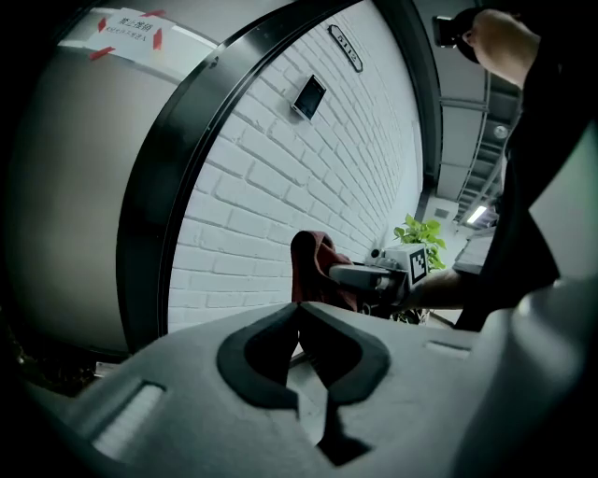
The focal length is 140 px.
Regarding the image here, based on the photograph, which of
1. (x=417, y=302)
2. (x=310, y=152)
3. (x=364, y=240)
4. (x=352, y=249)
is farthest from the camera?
(x=364, y=240)

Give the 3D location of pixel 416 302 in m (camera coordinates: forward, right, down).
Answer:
(0.217, 0.229, 0.128)

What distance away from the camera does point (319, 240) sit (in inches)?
7.18

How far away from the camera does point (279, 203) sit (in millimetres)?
408

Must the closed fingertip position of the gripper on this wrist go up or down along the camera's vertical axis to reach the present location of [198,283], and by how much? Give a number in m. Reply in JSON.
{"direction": "down", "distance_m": 0.066}

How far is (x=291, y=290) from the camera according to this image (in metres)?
0.58

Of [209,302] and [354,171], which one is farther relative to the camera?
[354,171]

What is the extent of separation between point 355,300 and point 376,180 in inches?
32.92

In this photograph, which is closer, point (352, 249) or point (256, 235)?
point (256, 235)

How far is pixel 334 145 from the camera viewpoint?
0.47 metres

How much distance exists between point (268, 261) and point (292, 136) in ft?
1.28

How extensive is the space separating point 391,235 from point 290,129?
1.66 m

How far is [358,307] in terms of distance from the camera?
20.3 centimetres

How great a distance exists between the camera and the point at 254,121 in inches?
10.79

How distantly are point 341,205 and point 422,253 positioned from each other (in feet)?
1.50

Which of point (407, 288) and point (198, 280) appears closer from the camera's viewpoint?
point (407, 288)

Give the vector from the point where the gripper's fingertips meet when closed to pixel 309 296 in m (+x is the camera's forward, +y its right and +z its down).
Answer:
(0.084, 0.006, 0.031)

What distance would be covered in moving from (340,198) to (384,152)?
1.864 ft

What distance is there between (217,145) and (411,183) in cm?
236.2

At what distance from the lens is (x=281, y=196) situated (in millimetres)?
403

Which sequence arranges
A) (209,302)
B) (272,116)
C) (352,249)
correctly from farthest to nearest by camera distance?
(352,249) > (209,302) > (272,116)

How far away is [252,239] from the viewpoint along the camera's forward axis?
0.39 metres

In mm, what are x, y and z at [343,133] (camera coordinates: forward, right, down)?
(475, 174, -417)

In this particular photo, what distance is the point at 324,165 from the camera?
47.0 cm

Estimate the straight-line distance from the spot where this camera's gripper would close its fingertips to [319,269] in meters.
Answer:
0.07

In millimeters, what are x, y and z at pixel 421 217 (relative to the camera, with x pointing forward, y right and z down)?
(2661, 2838, -491)

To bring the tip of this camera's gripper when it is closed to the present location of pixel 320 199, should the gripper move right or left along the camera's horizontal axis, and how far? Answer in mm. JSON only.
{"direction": "right", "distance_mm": 72}
